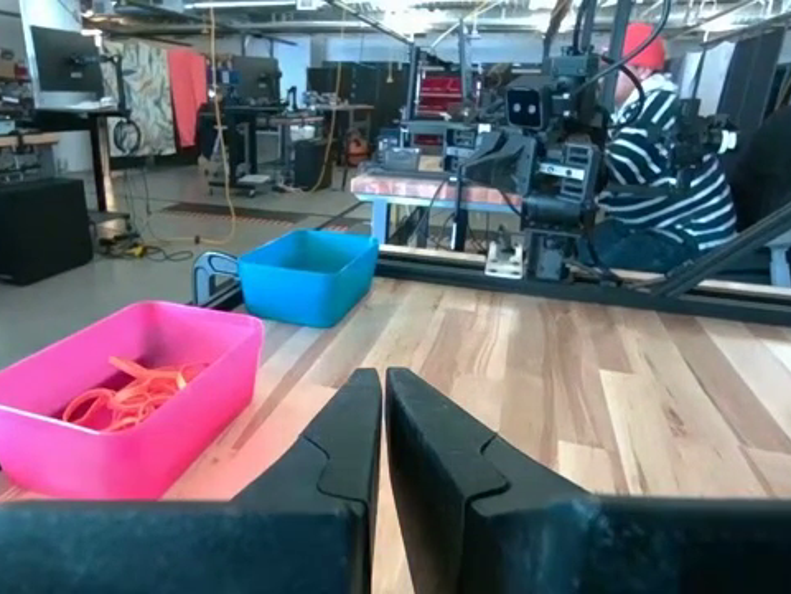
Planning a pinch grasp on the pink basket seen at x=68, y=461: how wide is it? (in mm) Just about 193 mm.
Which of the pink basket seen at x=68, y=461 and the blue basket seen at x=307, y=274 is at the greater distance from the camera? The farther one is the blue basket.
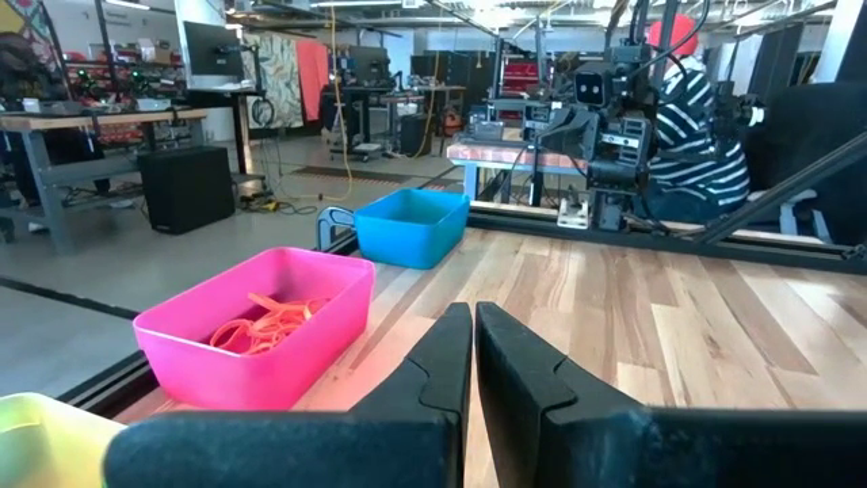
Which of the blue basket seen at x=411, y=225 and the yellow basket seen at x=56, y=438 is at the greater distance from the camera? The farther one is the blue basket.
